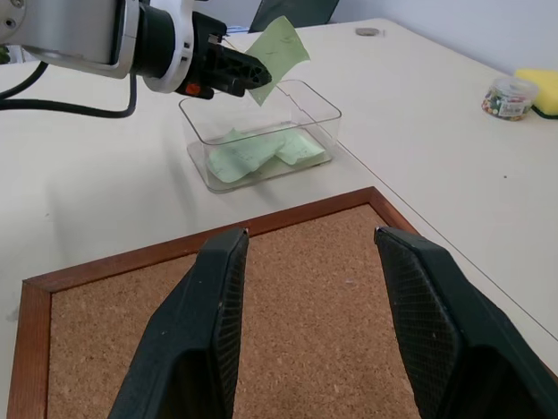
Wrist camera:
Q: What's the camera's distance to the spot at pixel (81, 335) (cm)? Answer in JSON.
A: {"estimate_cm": 22.6}
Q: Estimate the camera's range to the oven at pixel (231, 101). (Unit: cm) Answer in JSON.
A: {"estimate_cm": null}
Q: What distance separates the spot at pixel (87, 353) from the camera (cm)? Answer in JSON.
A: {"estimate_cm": 21.7}
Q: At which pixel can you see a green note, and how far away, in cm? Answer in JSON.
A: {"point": [277, 48], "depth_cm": 33.6}
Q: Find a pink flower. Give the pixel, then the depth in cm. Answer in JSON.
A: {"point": null, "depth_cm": null}
